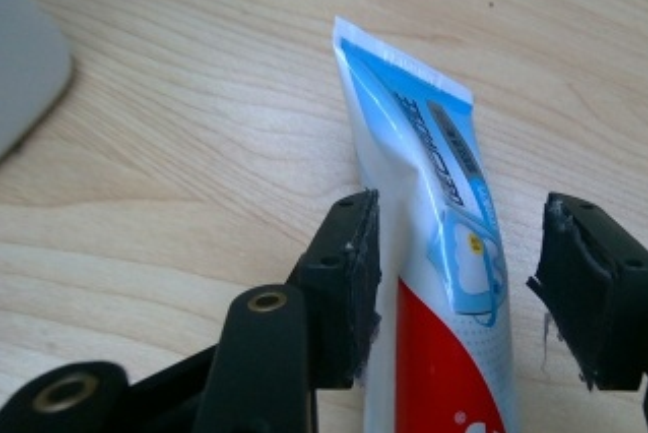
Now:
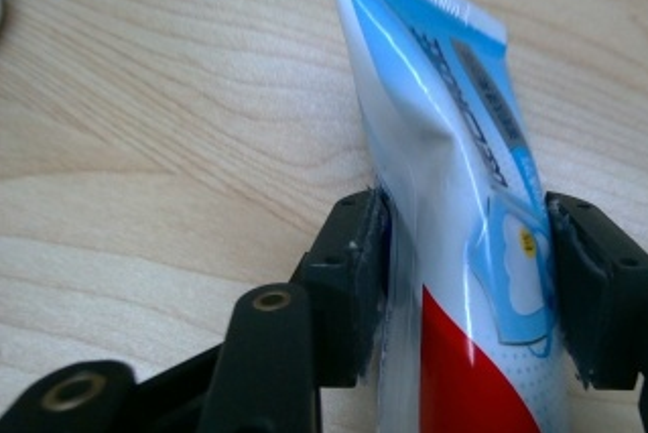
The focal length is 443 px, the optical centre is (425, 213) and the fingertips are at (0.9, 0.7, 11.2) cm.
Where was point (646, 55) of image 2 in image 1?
[580, 114]
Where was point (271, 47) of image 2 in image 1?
[285, 103]
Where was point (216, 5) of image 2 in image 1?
[241, 70]
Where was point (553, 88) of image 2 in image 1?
[508, 138]
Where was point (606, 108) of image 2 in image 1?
[549, 153]
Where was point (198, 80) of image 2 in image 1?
[226, 128]
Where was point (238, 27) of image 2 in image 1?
[259, 88]
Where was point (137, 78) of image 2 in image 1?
[176, 126]
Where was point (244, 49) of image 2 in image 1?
[264, 105]
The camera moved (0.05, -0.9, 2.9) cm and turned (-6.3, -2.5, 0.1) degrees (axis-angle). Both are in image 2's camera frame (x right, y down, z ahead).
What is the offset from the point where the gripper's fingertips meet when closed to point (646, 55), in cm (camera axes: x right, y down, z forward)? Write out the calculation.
In image 1: (580, 114)
Lens distortion: small
Corrected for the turn = (580, 114) rotated by (6.3, 2.5, -0.1) degrees = (607, 59)
Parallax in x = 607 - 646 = -39 px
Pixels from centre = 607 - 425 = 182 px
Depth = (focal length * move right - pixels from centre * move ahead) / parallax = (443 * 0.05 - 182 * 2.9) / (-39) = (22.15 - 527.8) / (-39) = -505.65 / (-39) = 13.0 cm
Right of the camera = (x - centre x) * depth / focal length = (646 - 425) * 13.0 / 443 = 6.5 cm
Down from the camera = (y - centre y) * depth / focal length = (55 - 213) * 13.0 / 443 = -4.6 cm
From the fingertips = (right, down, depth) - fingertips = (6.5, -4.6, 13.0) - (0.9, 0.7, 11.2) = (5.6, -5.3, 1.8) cm
Between the fingers? no
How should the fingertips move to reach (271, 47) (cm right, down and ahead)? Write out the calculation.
In image 1: (285, 103)
Lens distortion: small
Corrected for the turn = (285, 103) rotated by (6.3, 2.5, -0.1) degrees = (301, 52)
Parallax in x = 301 - 271 = 30 px
Pixels from centre = 301 - 425 = -124 px
Depth = (focal length * move right - pixels from centre * move ahead) / parallax = (443 * 0.05 - (-124) * 2.9) / 30 = (22.15 - (-359.6)) / 30 = 381.75 / 30 = 12.7 cm
Right of the camera = (x - centre x) * depth / focal length = (271 - 425) * 12.7 / 443 = -4.4 cm
Down from the camera = (y - centre y) * depth / focal length = (47 - 213) * 12.7 / 443 = -4.8 cm
From the fingertips = (right, down, depth) - fingertips = (-4.4, -4.8, 12.7) - (0.9, 0.7, 11.2) = (-5.3, -5.5, 1.5) cm
Between the fingers? no
